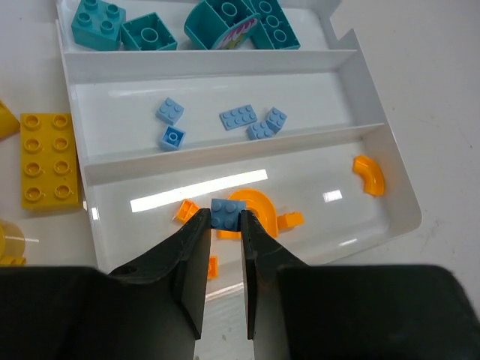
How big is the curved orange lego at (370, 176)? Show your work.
Actual size ≈ 4.4 cm
Edge pixels: (359, 156), (381, 195)
Size in pixels = √((381 − 359)² + (195 − 156)²) = 45 px
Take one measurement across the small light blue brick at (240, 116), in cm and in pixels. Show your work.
Actual size ≈ 3.1 cm
Edge pixels: (222, 122), (254, 112)
Size in pixels = √((254 − 222)² + (122 − 112)²) = 34 px
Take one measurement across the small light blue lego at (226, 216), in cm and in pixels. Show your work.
Actual size ≈ 1.5 cm
Edge pixels: (226, 229), (228, 200)
Size in pixels = √((228 − 226)² + (229 − 200)²) = 29 px
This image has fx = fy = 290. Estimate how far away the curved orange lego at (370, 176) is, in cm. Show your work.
Distance = focal length × actual size / size in pixels = 290 × 4.4 / 45 = 28.4 cm
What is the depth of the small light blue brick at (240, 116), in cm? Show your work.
Distance = focal length × actual size / size in pixels = 290 × 3.1 / 34 = 26.4 cm
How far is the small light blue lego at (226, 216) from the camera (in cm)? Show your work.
Distance = focal length × actual size / size in pixels = 290 × 1.5 / 29 = 15.0 cm
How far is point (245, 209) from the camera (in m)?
0.15
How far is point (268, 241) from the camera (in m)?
0.10
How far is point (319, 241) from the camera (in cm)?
25.9
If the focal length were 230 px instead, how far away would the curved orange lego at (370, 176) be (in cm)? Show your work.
Distance = focal length × actual size / size in pixels = 230 × 4.4 / 45 = 22.5 cm
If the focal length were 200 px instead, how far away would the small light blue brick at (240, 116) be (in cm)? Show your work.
Distance = focal length × actual size / size in pixels = 200 × 3.1 / 34 = 18.2 cm
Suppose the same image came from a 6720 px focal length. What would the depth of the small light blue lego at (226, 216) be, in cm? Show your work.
Distance = focal length × actual size / size in pixels = 6720 × 1.5 / 29 = 347.6 cm
